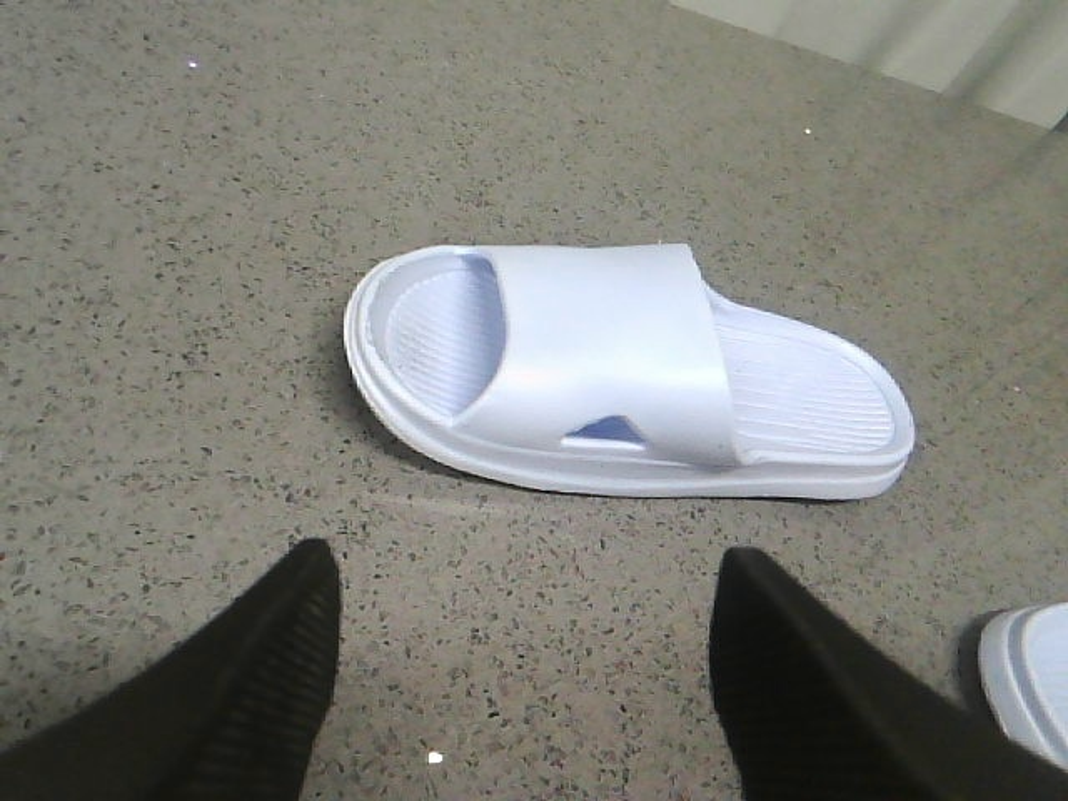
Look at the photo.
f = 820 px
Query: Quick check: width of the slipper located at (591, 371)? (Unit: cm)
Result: approx. 9.4 cm
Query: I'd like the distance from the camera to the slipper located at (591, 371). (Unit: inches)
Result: approx. 10.7 in
